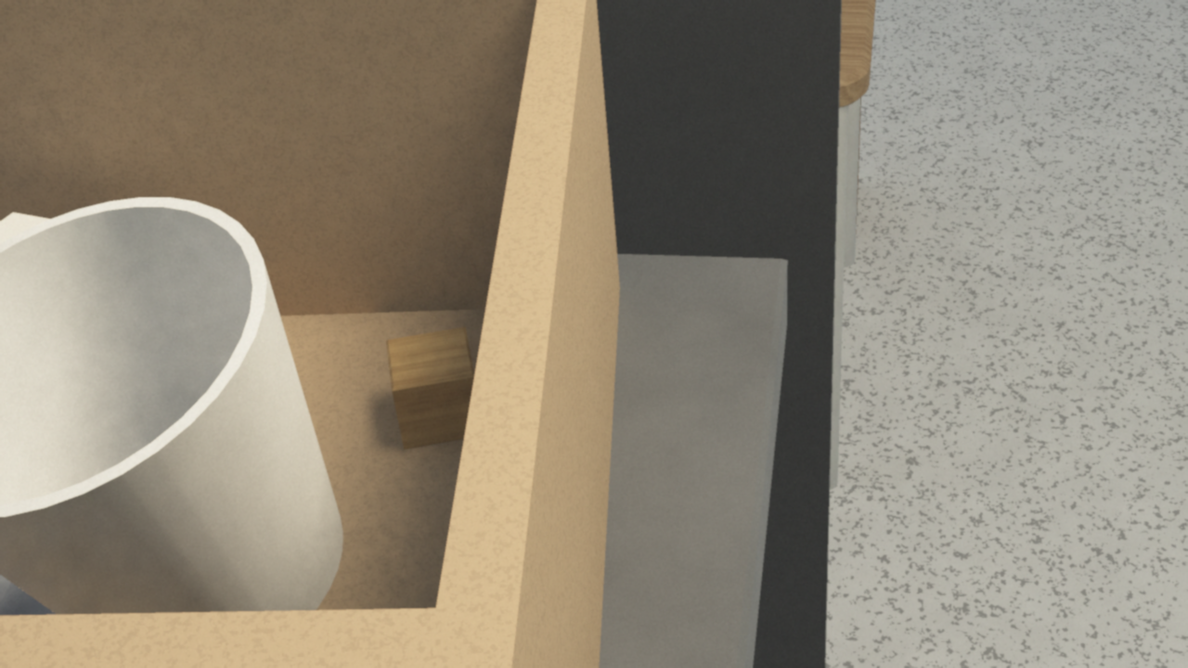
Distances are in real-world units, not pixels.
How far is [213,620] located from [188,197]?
25.9 centimetres

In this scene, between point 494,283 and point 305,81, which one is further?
point 305,81

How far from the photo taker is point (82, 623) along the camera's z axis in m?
0.25

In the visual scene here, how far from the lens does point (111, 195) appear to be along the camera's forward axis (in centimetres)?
48.1

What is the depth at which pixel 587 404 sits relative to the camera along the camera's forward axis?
378mm

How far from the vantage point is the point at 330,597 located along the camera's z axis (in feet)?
1.33

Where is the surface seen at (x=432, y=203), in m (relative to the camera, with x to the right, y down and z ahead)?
(-0.050, -0.040, 0.478)

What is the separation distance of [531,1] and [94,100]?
136mm

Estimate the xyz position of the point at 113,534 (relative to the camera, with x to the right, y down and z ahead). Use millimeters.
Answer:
(-92, 39, 296)

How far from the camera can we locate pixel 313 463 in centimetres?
34.2

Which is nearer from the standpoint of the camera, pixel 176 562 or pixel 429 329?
pixel 176 562

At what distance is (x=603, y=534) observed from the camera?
1.356 ft

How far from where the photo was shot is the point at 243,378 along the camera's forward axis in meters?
0.30

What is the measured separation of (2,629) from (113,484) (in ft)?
0.14

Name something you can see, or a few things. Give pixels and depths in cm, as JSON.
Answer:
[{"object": "cup", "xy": [122, 377], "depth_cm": 36.8}]

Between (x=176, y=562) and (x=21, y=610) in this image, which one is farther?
(x=21, y=610)

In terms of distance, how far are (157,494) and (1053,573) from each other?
4.110ft

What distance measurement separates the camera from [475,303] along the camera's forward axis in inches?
19.73
